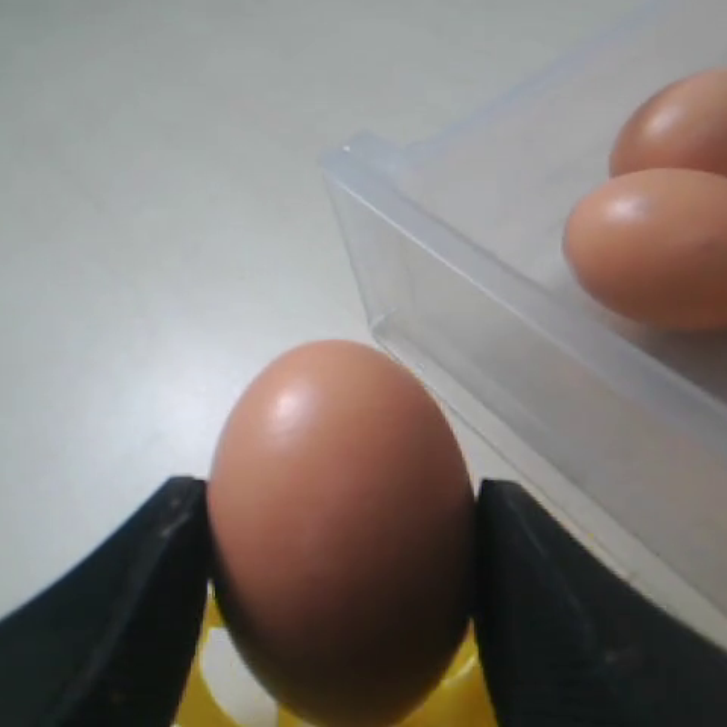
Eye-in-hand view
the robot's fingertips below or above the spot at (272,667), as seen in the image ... above
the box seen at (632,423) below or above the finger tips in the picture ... above
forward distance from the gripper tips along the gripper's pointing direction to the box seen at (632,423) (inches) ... 1.3
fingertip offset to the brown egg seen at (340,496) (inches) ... left: 0.0, up: 0.7, back: 0.7
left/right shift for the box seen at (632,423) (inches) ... right: 2.3
